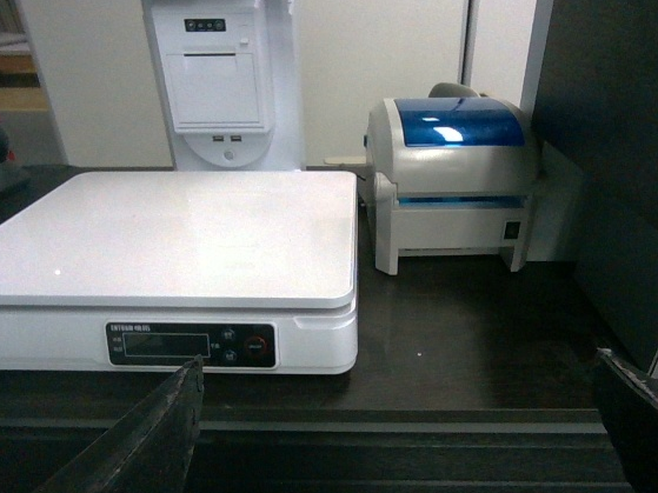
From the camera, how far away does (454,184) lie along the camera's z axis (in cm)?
49.0

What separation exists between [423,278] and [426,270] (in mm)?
19

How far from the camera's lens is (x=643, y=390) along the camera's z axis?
83 millimetres

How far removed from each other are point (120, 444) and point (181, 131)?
598 millimetres

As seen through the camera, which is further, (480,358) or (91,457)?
(480,358)

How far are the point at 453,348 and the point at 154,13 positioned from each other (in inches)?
19.45

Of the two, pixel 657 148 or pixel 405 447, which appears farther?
pixel 405 447

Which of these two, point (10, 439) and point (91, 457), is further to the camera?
point (10, 439)

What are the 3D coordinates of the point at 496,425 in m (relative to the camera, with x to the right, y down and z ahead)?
(0.135, 0.145, 0.373)

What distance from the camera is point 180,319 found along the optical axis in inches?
14.31

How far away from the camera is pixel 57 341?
0.380 m

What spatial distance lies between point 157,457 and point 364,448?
0.335 m

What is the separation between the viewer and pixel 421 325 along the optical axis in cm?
46.6

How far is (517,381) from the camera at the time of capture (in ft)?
1.301

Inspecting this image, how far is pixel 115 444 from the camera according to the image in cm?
7.5

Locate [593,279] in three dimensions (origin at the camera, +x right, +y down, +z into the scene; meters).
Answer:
(0.274, 0.034, 0.480)

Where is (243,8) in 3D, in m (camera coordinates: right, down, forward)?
(-0.096, -0.268, 0.553)

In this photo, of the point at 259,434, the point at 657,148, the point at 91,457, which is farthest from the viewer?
the point at 259,434

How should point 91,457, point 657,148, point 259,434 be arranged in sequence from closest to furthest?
1. point 91,457
2. point 657,148
3. point 259,434

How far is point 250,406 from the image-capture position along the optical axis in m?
0.376

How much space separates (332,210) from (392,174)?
0.234 feet

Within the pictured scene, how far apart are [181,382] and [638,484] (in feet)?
0.280

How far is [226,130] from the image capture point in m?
0.622
